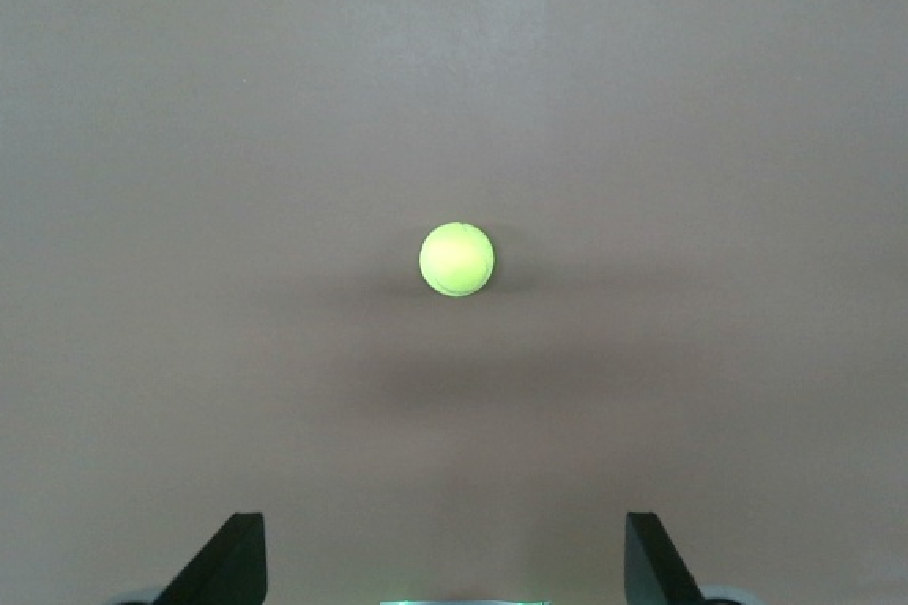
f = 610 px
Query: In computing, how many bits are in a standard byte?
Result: Eight bits
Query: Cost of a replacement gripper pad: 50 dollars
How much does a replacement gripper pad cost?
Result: A replacement gripper pad costs 50 dollars.
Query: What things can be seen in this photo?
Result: There is a ball on a plain surface, two dark gripper fingers at the bottom corners, and a thin strip of something at the bottom edge.
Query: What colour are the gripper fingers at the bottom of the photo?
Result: The gripper fingers are black.
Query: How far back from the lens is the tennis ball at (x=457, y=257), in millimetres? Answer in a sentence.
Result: It's roughly 524 millimeters from the lens.
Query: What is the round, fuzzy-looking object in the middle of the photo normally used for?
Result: It is normally hit back and forth with rackets in a game of tennis.
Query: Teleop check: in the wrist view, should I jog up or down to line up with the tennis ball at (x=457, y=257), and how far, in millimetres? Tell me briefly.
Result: 60 millimeters up relative to the gripper axis.
